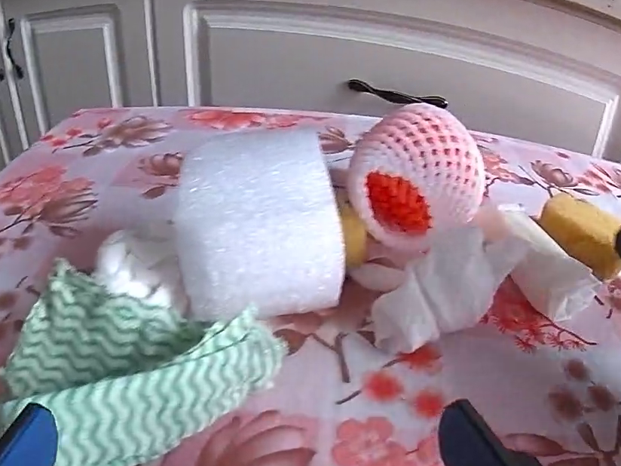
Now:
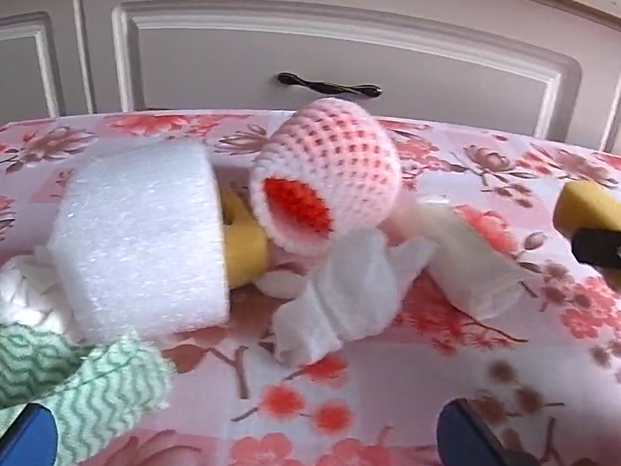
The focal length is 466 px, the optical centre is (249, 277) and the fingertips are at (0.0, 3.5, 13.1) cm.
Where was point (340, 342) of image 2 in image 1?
[438, 332]
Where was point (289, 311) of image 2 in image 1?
[390, 300]
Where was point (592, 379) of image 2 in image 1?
out of view
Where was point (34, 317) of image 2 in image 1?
[141, 290]
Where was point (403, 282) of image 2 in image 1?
[498, 278]
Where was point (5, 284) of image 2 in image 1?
[109, 257]
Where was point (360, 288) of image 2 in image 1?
[460, 281]
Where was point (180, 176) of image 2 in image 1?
[305, 160]
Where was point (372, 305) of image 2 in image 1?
[471, 298]
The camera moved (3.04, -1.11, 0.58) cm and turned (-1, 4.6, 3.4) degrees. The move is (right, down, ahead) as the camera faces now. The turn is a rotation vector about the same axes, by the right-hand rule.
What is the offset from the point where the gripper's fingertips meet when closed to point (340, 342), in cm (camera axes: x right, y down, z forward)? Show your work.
Same point in image 1: (438, 332)
Lens distortion: too large to triangulate
Depth ≈ 19.2 cm
Right of the camera = (x - centre x) · depth / focal length = (340 - 249) · 19.2 / 466 = 3.7 cm
Down from the camera = (y - centre y) · depth / focal length = (342 - 277) · 19.2 / 466 = 2.7 cm
From the fingertips = (right, down, depth) - fingertips = (3.7, 2.7, 19.2) - (0.0, 3.5, 13.1) = (3.7, -0.8, 6.1) cm
If I closed now, would that point be between the fingertips? no
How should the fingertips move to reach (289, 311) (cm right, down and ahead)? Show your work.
Same point in image 1: (390, 300)
Lens distortion: too large to triangulate
Depth ≈ 20.0 cm
Right of the camera = (x - centre x) · depth / focal length = (289 - 249) · 20.0 / 466 = 1.7 cm
Down from the camera = (y - centre y) · depth / focal length = (311 - 277) · 20.0 / 466 = 1.5 cm
From the fingertips = (right, down, depth) - fingertips = (1.7, 1.5, 20.0) - (0.0, 3.5, 13.1) = (1.7, -2.0, 6.9) cm
If I closed now, would that point be between the fingertips? no
